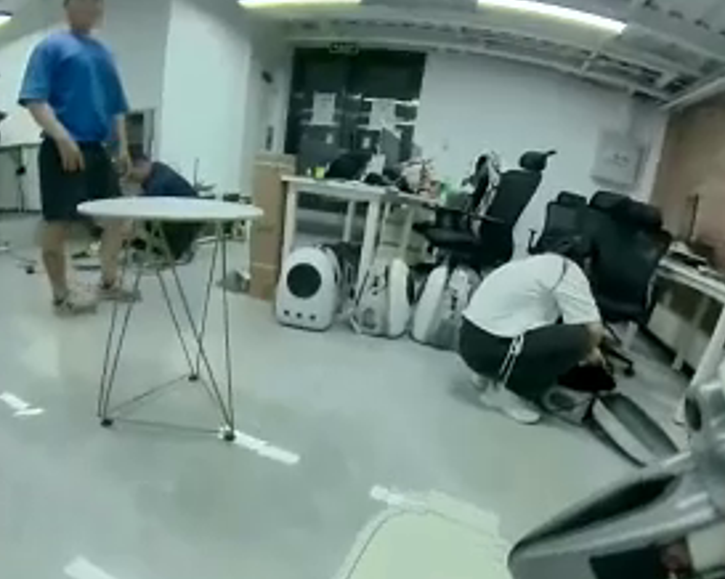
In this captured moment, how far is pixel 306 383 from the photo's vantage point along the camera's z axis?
1.536 metres

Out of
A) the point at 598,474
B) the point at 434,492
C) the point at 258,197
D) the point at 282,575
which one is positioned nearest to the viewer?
the point at 282,575

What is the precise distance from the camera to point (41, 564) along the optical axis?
54.7cm

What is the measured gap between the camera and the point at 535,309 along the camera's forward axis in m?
1.510

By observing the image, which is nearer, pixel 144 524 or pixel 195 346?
pixel 144 524

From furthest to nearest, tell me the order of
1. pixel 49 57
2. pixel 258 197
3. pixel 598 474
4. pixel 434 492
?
1. pixel 258 197
2. pixel 49 57
3. pixel 598 474
4. pixel 434 492

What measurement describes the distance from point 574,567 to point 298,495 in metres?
0.931

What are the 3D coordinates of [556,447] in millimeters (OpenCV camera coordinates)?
(752, 568, 1391)

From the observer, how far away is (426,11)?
12.696 feet

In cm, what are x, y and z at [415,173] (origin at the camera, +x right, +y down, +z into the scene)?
(43.7, -94.9, 335.1)

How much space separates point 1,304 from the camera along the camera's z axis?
183.0cm

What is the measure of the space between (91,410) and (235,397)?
0.502 m

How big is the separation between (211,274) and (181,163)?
1.618m

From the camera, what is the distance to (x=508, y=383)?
1536mm

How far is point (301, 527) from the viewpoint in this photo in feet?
2.735

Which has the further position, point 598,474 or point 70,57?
point 70,57

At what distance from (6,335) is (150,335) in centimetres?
72.9

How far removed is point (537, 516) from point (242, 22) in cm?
518.2

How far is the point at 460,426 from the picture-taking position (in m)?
1.423

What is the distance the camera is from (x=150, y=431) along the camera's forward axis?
1065 mm

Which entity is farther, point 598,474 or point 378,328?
point 378,328

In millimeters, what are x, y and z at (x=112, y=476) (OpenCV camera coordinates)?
(-657, 473, 852)

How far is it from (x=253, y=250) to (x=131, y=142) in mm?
2288
